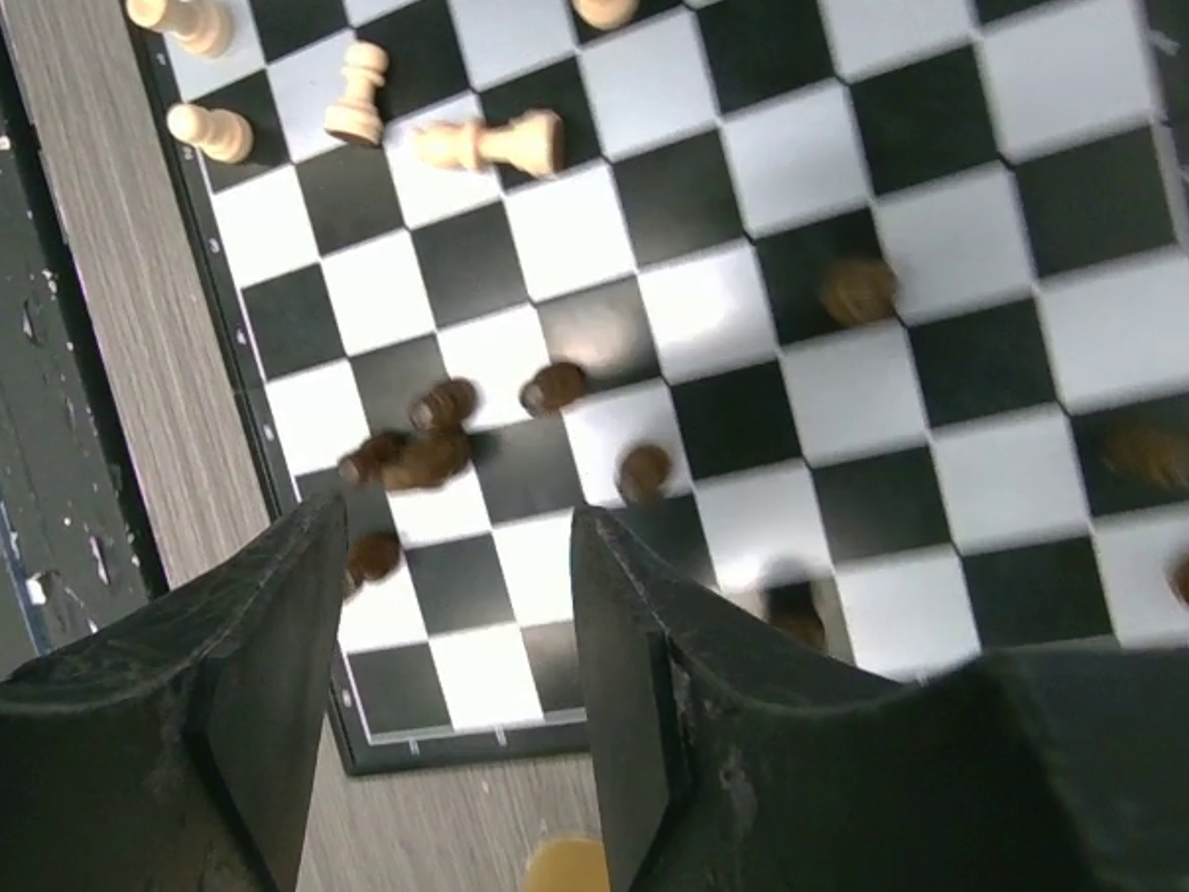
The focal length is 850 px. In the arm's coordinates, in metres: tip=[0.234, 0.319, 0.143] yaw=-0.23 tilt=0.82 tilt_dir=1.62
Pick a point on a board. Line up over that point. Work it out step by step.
Board: at (849, 103)
Spot straight below the gripper: (566, 440)
Offset right in the image ≈ 0.074 m
Offset up in the image ≈ 0.091 m
Image right, in the arm's axes = (cos(yaw), sin(yaw)) = (cos(-0.23), sin(-0.23)) = (0.974, -0.228)
Image up, in the arm's axes = (-sin(yaw), cos(yaw)) = (0.228, 0.974)
Move = offset right · image right + offset up · image up = 0.074 · (0.974, -0.228) + 0.091 · (0.228, 0.974) = (0.093, 0.072) m
Goal = tip + move = (0.234, 0.319) + (0.093, 0.072) = (0.327, 0.391) m
Length of the move = √(0.093² + 0.072²) = 0.118 m
Already lined up (within 0.02 m)? 0.118 ≥ 0.02, so no
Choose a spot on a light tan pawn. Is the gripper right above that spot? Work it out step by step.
Light tan pawn: at (205, 128)
Spot straight below the gripper: (566, 440)
Offset right in the image ≈ -0.106 m
Offset up in the image ≈ 0.093 m
Image right, in the arm's axes = (cos(yaw), sin(yaw)) = (cos(-0.23), sin(-0.23)) = (0.974, -0.228)
Image up, in the arm's axes = (-sin(yaw), cos(yaw)) = (0.228, 0.974)
Move = offset right · image right + offset up · image up = -0.106 · (0.974, -0.228) + 0.093 · (0.228, 0.974) = (-0.082, 0.115) m
Goal = tip + move = (0.234, 0.319) + (-0.082, 0.115) = (0.152, 0.434) m
Length of the move = √((-0.082)² + 0.115²) = 0.141 m
Lined up (within 0.02 m)? 0.141 ≥ 0.02, so no
